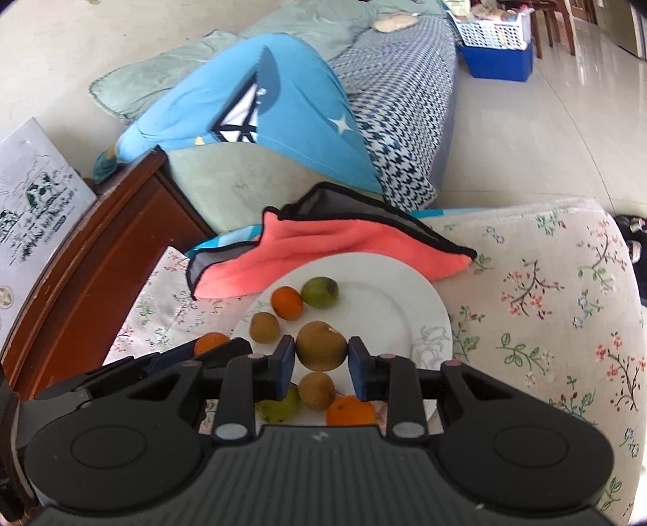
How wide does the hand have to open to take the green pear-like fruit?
I'd say 3.5 centimetres.
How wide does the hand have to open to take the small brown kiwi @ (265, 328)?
I'd say 2.9 centimetres.
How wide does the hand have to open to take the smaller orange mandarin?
I'd say 2.8 centimetres.
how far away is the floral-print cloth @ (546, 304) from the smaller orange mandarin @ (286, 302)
My estimate is 22.3 centimetres.
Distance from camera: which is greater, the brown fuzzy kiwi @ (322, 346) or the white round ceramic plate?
The white round ceramic plate is further.
